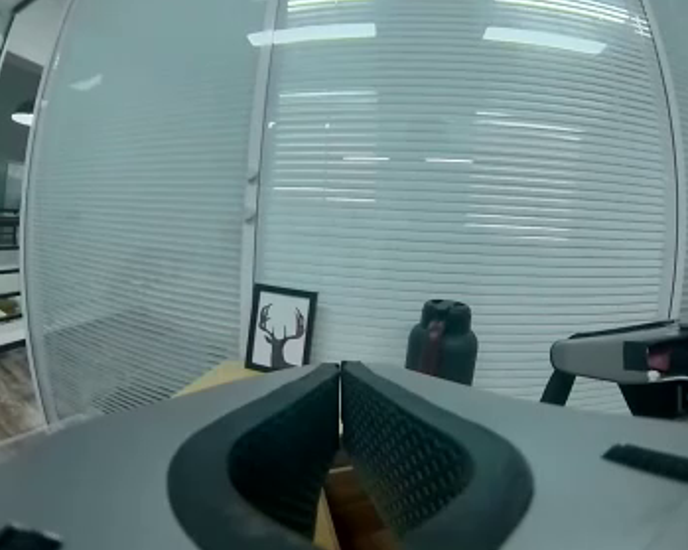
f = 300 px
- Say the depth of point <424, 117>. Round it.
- 23 in
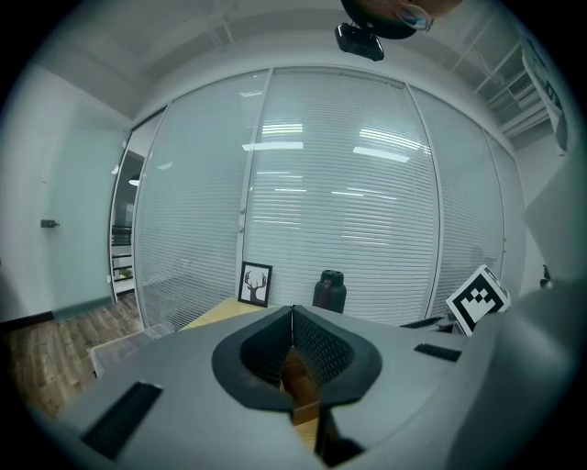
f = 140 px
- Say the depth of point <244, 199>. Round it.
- 26 in
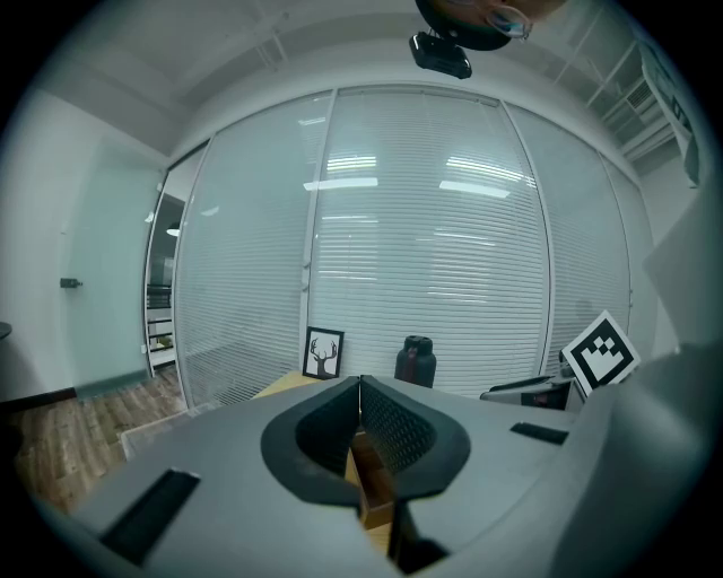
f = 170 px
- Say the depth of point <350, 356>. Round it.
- 26 in
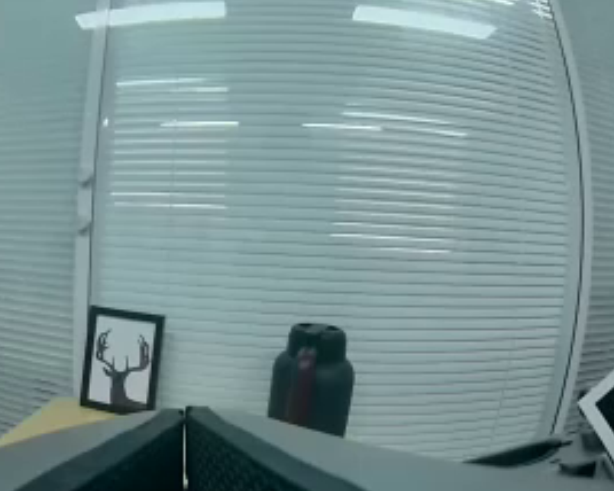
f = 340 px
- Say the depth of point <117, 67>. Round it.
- 23 in
